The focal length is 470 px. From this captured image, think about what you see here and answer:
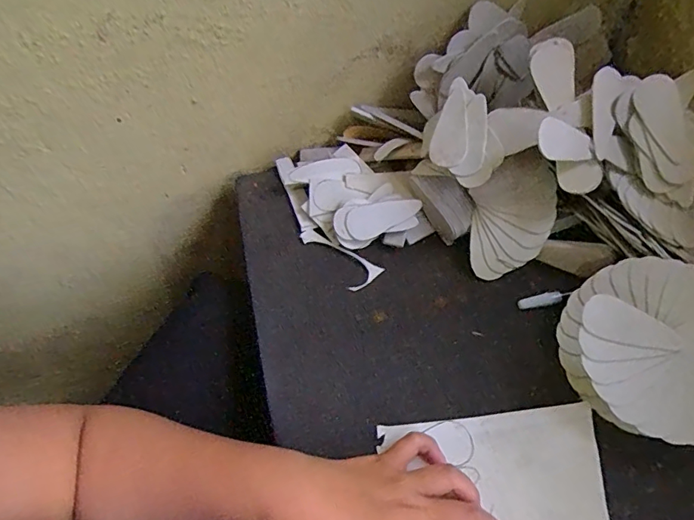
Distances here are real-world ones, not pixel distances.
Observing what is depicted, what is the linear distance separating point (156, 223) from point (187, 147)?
0.389 ft

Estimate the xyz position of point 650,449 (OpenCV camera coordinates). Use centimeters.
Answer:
(22.3, 13.9, 34.6)

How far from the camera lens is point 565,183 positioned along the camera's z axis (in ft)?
1.251

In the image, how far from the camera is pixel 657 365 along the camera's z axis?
33.1 cm

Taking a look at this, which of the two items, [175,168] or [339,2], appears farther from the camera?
[175,168]

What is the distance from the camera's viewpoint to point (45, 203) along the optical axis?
48.6 cm

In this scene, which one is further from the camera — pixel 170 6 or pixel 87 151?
pixel 87 151

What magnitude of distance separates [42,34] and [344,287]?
1.022ft

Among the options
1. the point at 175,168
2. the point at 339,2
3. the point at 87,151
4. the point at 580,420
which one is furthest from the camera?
the point at 175,168

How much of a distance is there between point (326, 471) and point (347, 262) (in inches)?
7.36

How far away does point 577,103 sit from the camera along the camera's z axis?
37.5 cm

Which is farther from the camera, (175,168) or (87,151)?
(175,168)

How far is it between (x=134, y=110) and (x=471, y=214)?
0.324 m

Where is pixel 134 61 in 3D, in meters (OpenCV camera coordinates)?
(-0.180, -0.169, 0.399)

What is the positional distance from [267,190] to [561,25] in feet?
1.087

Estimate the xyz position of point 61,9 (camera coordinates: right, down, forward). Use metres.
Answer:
(-0.211, -0.185, 0.347)

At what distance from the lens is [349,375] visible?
389 mm

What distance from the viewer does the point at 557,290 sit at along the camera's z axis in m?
0.413

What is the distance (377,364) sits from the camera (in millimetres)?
394

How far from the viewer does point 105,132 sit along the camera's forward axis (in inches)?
17.38

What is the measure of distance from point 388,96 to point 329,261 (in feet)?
0.638

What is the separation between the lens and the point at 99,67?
394mm

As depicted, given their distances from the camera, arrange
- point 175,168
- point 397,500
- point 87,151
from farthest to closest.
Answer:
1. point 175,168
2. point 87,151
3. point 397,500
